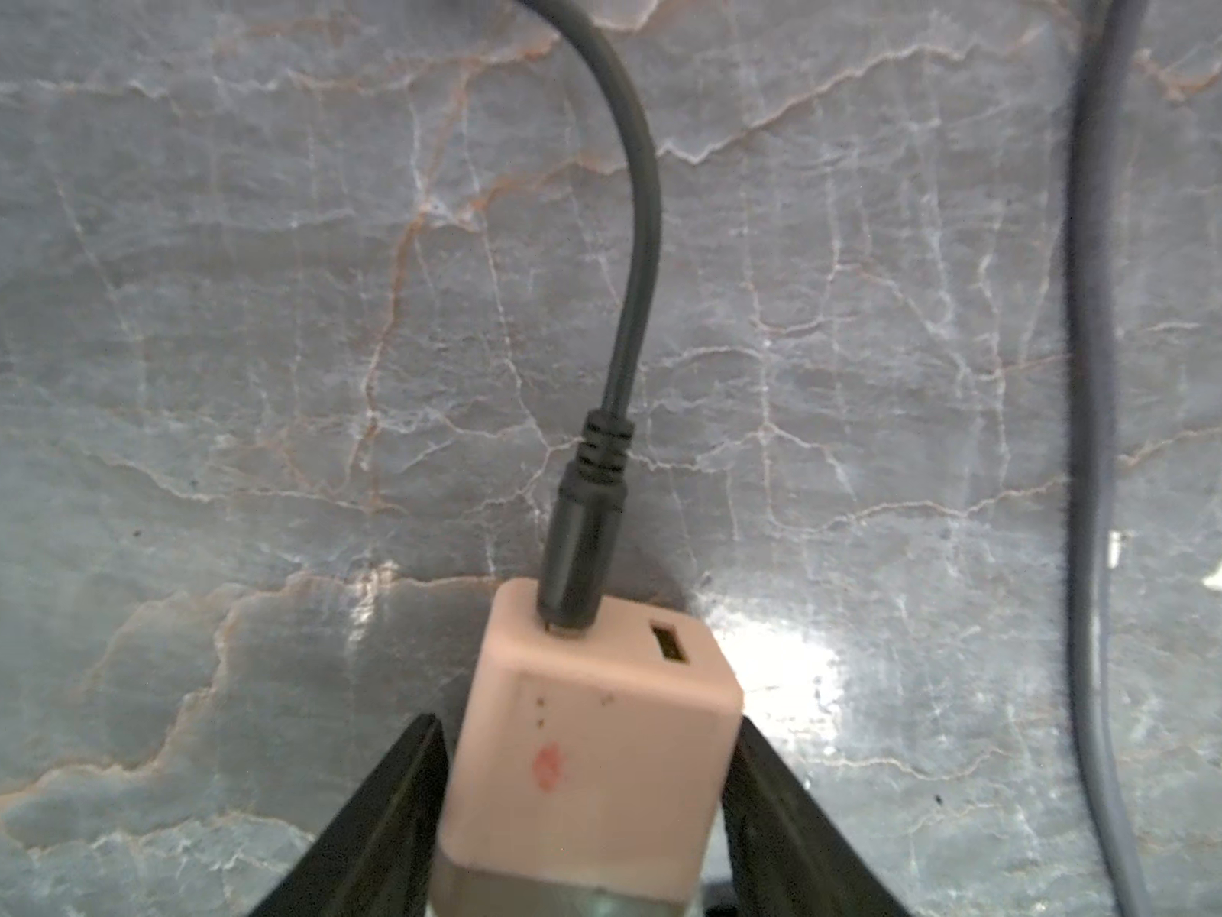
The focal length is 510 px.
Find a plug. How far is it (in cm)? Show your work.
Location: (600, 724)
Edges: (458, 741), (718, 800)
Size in pixels = √((718 − 458)² + (800 − 741)²) = 267 px
Real size ≈ 3.8 cm
Distance from the camera = focal length × real size / size in pixels = 510 × 3.8 / 267 = 7.3 cm
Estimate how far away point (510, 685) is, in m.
0.07
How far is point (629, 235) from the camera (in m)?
0.09
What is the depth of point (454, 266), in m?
0.09
